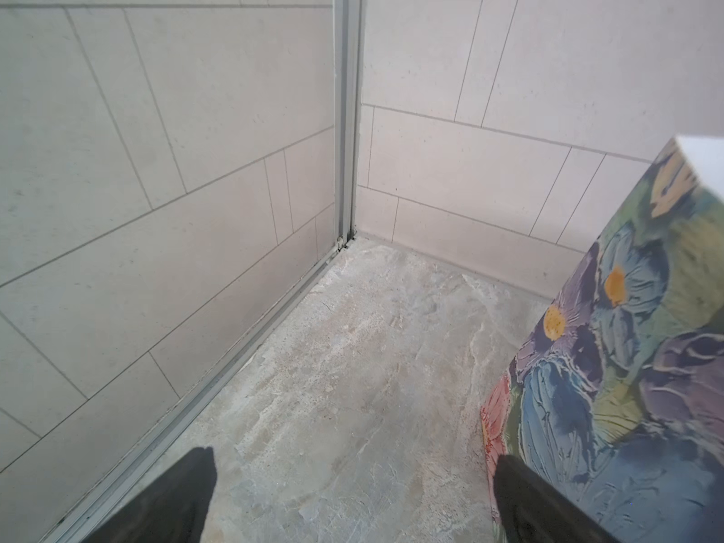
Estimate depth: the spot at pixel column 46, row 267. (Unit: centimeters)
21.1

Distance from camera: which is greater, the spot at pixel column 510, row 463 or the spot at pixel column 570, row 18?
spot at pixel column 570, row 18

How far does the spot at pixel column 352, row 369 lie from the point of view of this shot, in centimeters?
35.7

